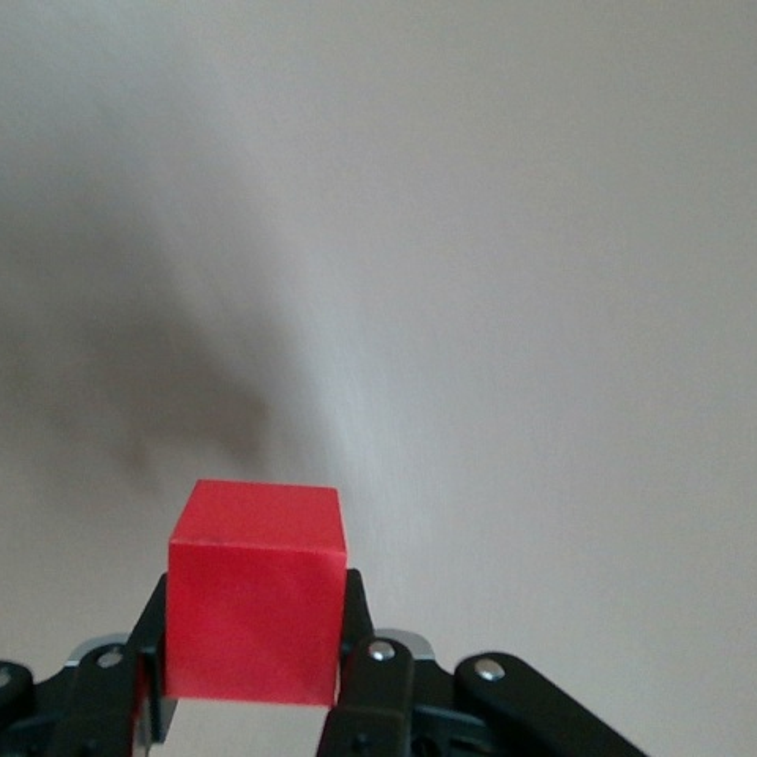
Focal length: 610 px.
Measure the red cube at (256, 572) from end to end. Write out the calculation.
Physical size ≈ 4.8 cm
Opposite edges: (250, 701), (261, 484)
Size in the image = √((261 - 250)² + (701 - 484)²) = 217 px
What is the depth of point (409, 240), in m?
0.227
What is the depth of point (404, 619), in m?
0.237
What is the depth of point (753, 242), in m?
0.241
